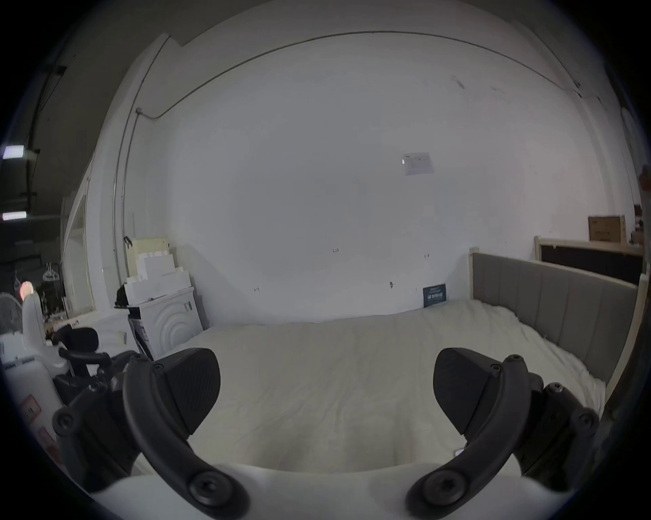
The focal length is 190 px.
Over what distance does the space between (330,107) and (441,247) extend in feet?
4.318

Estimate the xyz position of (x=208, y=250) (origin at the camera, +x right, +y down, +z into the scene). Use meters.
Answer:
(-1.005, -0.086, 1.454)

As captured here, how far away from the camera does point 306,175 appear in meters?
1.262

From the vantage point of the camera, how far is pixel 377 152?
1.163 metres

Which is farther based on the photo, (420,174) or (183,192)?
(183,192)

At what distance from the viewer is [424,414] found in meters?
0.381

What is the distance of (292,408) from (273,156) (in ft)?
4.992

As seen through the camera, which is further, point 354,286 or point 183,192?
point 183,192

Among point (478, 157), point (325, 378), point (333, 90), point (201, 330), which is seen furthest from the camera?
point (201, 330)

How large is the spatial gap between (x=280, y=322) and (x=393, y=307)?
0.831 meters

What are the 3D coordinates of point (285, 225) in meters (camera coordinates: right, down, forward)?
(-0.277, -0.245, 1.320)

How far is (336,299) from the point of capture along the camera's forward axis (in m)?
1.306

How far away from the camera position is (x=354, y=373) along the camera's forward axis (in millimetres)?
656

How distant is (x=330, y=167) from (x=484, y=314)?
4.285ft

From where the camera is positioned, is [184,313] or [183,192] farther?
[183,192]

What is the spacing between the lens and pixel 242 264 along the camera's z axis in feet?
4.614

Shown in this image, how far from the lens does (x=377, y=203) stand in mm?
1203

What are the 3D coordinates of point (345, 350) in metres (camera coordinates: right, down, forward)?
(0.094, 0.424, 0.839)

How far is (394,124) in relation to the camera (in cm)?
111.3

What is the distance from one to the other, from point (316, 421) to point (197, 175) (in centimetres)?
196.1

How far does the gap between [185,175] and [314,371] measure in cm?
198.8

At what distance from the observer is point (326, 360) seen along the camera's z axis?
2.552 ft

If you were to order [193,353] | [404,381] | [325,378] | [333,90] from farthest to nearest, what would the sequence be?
[333,90]
[325,378]
[404,381]
[193,353]
